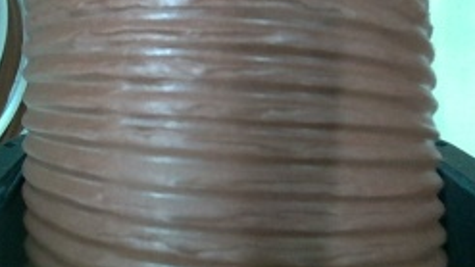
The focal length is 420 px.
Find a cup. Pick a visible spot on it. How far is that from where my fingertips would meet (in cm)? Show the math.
Where the fingertips would meet: at (214, 152), depth: about 11.4 cm
Cup: at (227, 133), depth: about 5.4 cm
Forward = object depth - fingertip depth = 5.4 - 11.4 = -6.0 cm
Right of the fingertips: about -0.3 cm
Down from the fingertips: about -0.6 cm
Distance = sqrt(forward^2 + right^2 + down^2) = sqrt((-6.0)^2 + (-0.3)^2 + (-0.6)^2) = 6.0 cm
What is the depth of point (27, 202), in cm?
7.1
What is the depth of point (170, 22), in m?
0.055
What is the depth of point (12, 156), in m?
0.084
